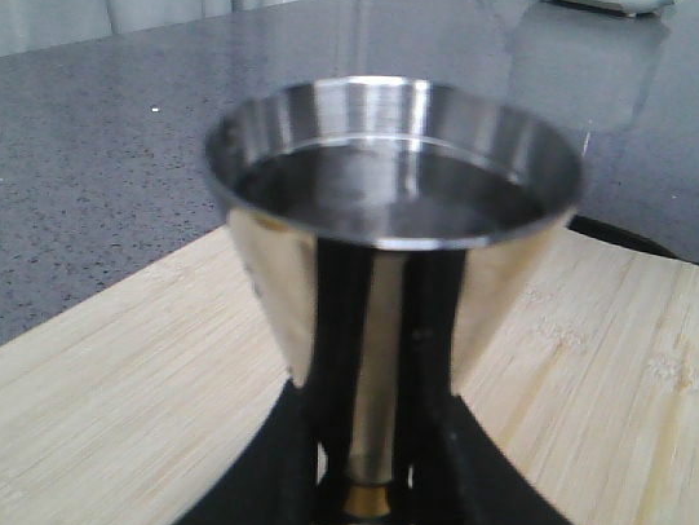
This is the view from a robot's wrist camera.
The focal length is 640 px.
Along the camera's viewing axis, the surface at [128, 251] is 30 centimetres out.
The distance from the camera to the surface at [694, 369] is 23 centimetres.
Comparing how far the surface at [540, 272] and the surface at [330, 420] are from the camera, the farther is the surface at [540, 272].
